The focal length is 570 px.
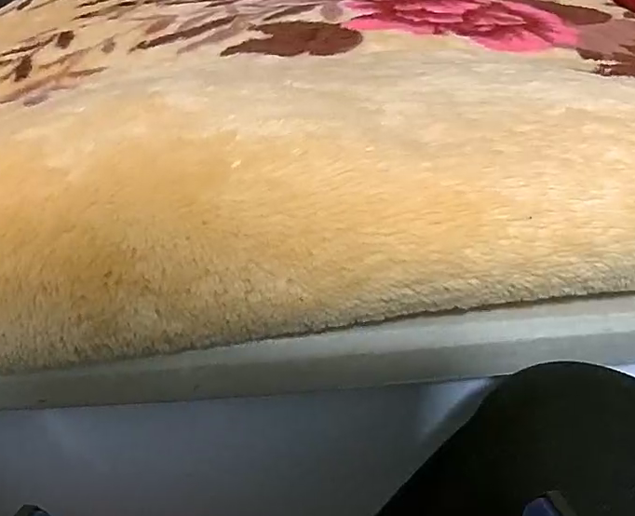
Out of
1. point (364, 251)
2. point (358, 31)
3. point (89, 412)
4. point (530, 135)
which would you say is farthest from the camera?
point (358, 31)

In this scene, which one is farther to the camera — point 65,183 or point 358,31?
point 358,31

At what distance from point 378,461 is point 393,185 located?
6.13 inches

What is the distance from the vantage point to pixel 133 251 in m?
0.171

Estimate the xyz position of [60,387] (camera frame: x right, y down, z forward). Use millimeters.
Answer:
(-97, 46, 196)

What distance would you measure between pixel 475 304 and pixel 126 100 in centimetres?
15.8

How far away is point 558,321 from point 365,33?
28.9cm

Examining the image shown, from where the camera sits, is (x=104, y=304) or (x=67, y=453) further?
(x=67, y=453)

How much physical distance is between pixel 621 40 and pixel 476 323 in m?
0.393

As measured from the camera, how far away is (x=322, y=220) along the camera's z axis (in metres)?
0.173

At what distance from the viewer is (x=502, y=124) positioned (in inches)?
7.94

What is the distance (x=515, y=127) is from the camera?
19.9 centimetres

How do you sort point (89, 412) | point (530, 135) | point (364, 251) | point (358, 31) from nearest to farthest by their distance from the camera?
point (364, 251)
point (530, 135)
point (89, 412)
point (358, 31)

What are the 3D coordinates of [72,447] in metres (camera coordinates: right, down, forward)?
(-0.121, 0.090, 0.252)

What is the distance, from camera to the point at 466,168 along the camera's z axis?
0.598 ft

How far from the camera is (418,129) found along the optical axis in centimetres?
19.8

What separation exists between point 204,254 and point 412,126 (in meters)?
0.087

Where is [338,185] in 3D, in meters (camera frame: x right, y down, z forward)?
(0.006, -0.022, 0.176)

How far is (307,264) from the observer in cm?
17.3

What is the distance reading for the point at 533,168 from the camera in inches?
7.18

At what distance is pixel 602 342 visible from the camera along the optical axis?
21.0 cm

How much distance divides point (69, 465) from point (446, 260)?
21.6cm

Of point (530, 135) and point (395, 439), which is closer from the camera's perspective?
point (530, 135)
